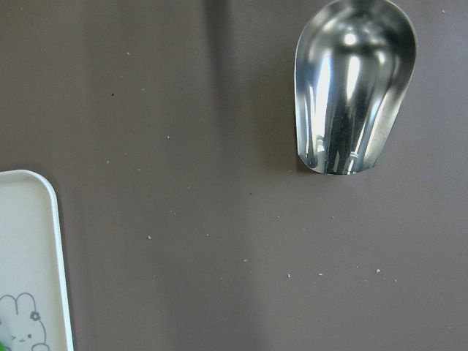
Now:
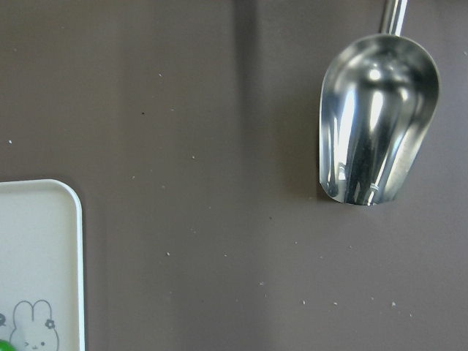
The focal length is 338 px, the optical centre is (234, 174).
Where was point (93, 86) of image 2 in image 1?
[58, 68]
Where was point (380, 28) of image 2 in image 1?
out of view
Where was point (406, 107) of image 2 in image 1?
[384, 71]
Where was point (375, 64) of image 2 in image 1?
[350, 28]
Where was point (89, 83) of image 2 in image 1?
[53, 65]
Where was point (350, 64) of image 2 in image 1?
[324, 29]
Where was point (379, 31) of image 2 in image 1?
out of view
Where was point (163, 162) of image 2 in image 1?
[137, 144]
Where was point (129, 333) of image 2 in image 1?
[116, 319]
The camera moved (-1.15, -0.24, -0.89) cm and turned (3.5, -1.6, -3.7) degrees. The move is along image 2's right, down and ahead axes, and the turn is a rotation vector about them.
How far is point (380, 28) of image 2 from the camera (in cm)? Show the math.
In image 1: out of view, so can't triangulate
Depth ≈ 33.1 cm
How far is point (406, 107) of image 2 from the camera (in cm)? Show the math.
In image 1: (384, 71)
Lens distortion: small
Corrected for the turn = (384, 71) rotated by (-3.5, 1.6, 3.7) degrees = (399, 102)
Parallax in x = 399 − 406 = -7 px, too small to triangulate
Depth ≈ 29.6 cm
